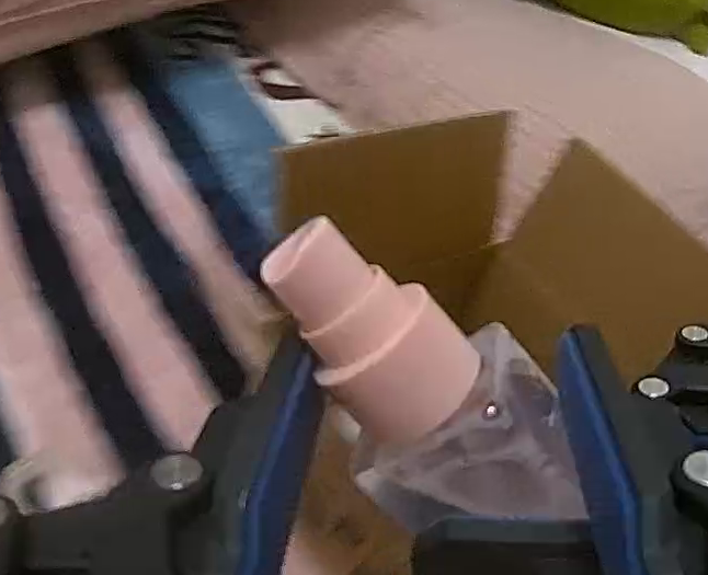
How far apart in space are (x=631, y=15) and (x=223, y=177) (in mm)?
453

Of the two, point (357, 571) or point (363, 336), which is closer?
point (363, 336)

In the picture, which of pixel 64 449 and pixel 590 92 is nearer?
pixel 64 449

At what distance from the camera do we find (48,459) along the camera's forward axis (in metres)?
0.298

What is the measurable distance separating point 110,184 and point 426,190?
24.7 centimetres

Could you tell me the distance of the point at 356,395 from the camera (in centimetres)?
10.8

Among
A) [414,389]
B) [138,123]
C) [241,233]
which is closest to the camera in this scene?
[414,389]

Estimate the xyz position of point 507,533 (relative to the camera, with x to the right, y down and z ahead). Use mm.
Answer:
(24, 42, 106)

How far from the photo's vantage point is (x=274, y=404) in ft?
0.334

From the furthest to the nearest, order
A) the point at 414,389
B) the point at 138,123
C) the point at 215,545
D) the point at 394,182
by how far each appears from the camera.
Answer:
the point at 138,123, the point at 394,182, the point at 414,389, the point at 215,545

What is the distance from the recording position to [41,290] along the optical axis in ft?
1.190

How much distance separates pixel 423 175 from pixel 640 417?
0.664 ft

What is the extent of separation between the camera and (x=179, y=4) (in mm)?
488

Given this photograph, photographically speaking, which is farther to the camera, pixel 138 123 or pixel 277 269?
pixel 138 123

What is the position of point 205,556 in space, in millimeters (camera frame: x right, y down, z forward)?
(-18, 33, 75)

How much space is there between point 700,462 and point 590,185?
0.240 meters

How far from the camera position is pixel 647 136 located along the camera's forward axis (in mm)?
489

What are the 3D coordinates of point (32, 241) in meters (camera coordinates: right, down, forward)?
(-0.199, -0.021, 0.382)

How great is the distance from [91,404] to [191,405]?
0.053m

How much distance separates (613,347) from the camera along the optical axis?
0.308 metres

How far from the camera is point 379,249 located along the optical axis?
28.9cm

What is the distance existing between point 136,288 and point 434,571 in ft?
1.032

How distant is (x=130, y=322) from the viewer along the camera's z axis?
370 millimetres
